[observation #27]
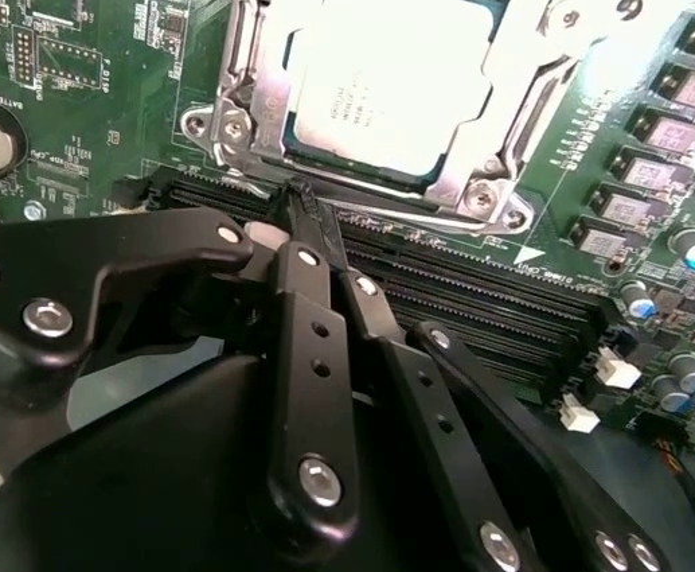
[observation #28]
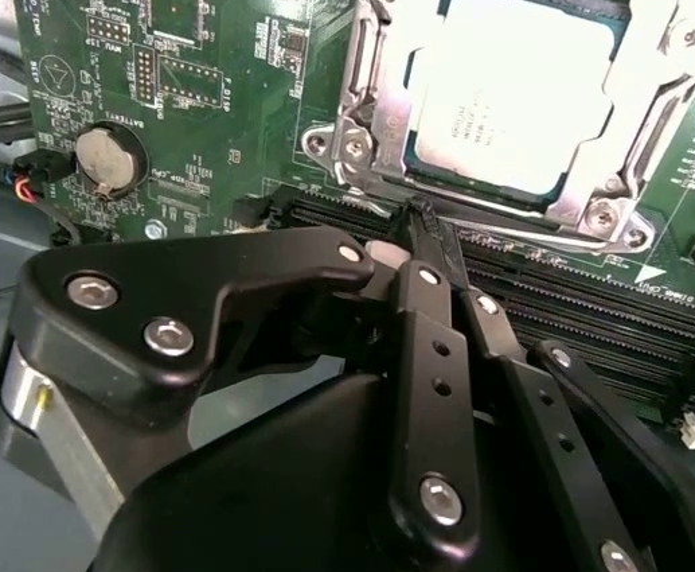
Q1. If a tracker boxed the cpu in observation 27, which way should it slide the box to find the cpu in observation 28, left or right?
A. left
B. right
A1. B

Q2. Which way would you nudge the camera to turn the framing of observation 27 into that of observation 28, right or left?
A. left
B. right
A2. A

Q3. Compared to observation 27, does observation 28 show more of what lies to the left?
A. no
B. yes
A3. B

